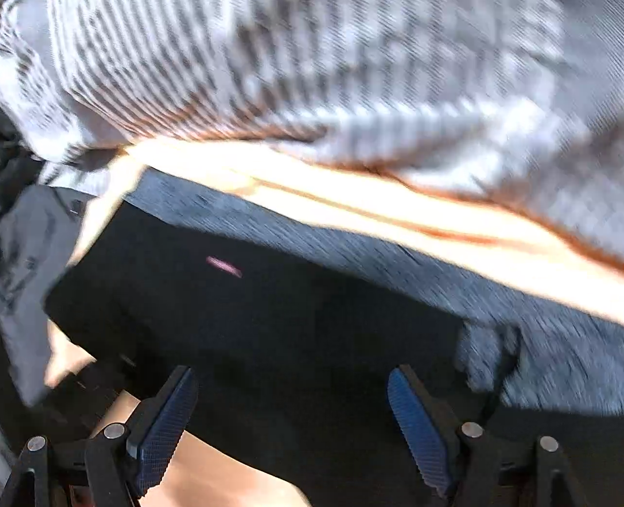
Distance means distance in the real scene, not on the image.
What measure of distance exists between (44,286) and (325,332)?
393mm

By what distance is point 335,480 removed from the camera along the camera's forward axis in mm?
168

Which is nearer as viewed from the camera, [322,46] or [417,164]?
[322,46]

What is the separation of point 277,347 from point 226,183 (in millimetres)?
145

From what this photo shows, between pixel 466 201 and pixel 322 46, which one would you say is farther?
pixel 466 201

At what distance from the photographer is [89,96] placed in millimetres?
196

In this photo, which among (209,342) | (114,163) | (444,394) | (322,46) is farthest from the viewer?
(114,163)

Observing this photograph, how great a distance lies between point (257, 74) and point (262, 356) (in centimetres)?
18.8

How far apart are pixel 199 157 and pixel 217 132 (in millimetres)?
33

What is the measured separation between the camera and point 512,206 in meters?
0.190

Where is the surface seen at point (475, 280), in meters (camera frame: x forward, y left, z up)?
(0.204, -0.124, -0.017)

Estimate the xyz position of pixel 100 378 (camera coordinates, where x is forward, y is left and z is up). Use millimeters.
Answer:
(169, 157, -88)

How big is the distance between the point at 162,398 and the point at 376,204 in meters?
0.190

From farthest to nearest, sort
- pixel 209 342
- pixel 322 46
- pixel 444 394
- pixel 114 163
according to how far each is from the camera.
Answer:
pixel 114 163, pixel 209 342, pixel 444 394, pixel 322 46

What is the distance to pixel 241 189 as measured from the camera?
0.250 metres

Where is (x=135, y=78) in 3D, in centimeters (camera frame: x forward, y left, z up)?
(17.8, 13.3, 14.3)

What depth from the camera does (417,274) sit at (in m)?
0.212

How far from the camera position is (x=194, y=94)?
0.617 feet

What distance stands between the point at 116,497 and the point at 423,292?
0.688 feet

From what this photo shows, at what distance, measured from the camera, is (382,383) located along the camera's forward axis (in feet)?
0.617

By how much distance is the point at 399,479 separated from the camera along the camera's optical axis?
0.527 ft

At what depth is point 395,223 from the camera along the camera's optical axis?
222 mm

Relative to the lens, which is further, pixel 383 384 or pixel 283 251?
pixel 283 251
